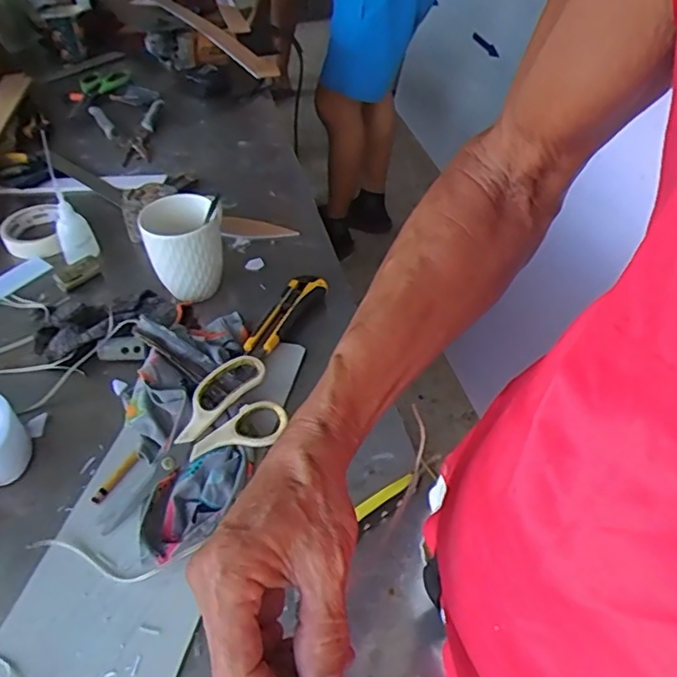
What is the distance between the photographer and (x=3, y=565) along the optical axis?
0.46m

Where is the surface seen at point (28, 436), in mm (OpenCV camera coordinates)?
(-281, 89, 537)

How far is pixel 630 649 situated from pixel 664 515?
0.158 ft

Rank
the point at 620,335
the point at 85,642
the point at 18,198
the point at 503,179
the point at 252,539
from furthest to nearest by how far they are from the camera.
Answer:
the point at 18,198, the point at 85,642, the point at 503,179, the point at 252,539, the point at 620,335

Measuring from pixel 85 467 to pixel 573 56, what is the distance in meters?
0.49

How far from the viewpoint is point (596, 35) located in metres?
0.27

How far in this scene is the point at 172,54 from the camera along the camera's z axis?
3.822ft

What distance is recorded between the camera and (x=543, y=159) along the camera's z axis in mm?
353

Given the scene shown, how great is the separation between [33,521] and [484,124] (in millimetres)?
2034

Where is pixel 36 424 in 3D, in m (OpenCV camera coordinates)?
(-0.286, 0.081, 0.560)

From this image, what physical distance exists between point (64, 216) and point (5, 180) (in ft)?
0.79

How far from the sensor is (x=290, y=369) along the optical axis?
59.8cm

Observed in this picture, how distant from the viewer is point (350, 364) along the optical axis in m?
0.33

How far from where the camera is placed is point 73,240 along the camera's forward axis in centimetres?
70.8

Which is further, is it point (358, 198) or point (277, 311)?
point (358, 198)

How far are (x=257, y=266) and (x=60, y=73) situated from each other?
72.1 cm

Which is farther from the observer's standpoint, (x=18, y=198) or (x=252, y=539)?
(x=18, y=198)

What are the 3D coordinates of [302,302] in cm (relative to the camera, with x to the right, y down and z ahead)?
(-4.1, -4.0, 65.7)

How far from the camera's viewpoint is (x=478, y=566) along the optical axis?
27.4cm

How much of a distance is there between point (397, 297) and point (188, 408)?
256 mm

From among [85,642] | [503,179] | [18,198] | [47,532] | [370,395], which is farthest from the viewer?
[18,198]

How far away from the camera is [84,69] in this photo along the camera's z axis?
3.872 ft

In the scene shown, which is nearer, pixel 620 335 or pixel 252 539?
pixel 620 335
